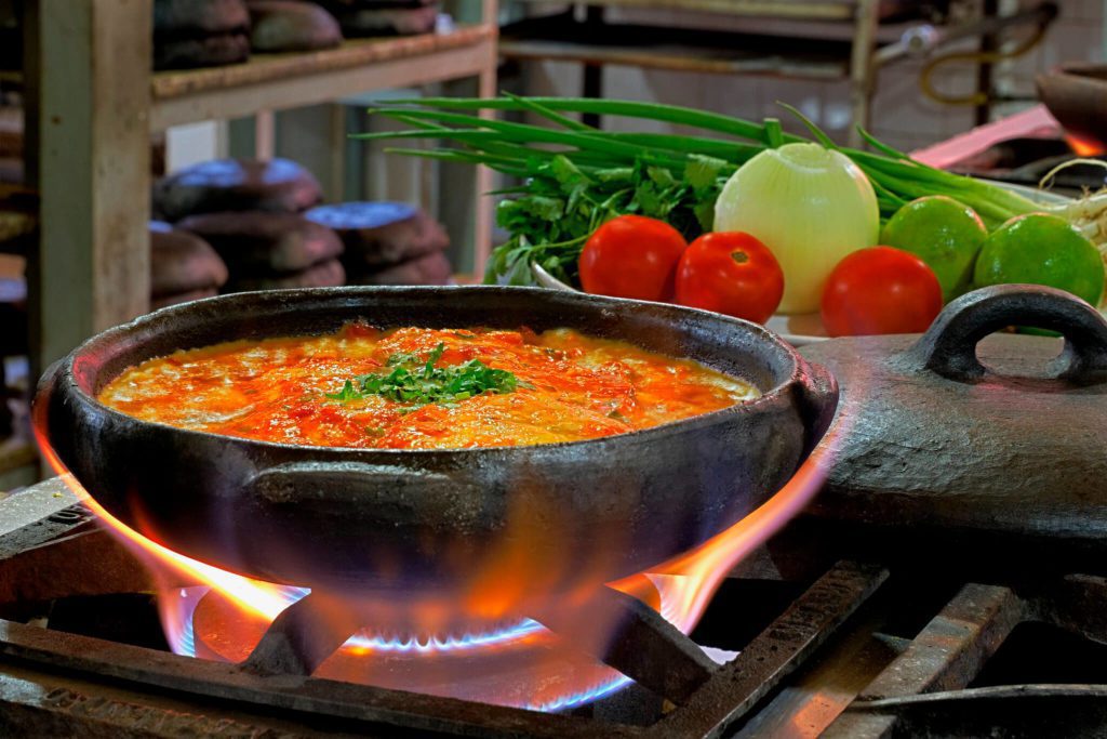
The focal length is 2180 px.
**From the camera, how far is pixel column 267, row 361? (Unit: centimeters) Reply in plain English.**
It's about 91.9 centimetres away.

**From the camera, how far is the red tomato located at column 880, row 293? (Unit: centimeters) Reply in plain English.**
It's about 117.6 centimetres away.

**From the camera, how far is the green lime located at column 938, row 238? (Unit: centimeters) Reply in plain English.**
It's about 124.5 centimetres away.

